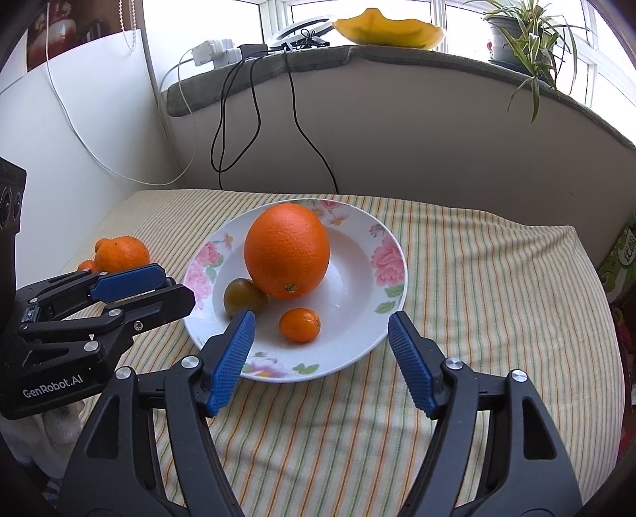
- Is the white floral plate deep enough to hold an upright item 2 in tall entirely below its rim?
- nope
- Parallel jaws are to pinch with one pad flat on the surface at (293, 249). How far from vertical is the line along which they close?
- approximately 36 degrees
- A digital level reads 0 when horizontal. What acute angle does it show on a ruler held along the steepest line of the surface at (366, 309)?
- approximately 34 degrees
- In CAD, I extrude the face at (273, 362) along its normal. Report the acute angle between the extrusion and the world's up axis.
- approximately 34 degrees
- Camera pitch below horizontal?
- approximately 46 degrees
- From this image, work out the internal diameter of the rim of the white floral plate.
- approximately 7 in
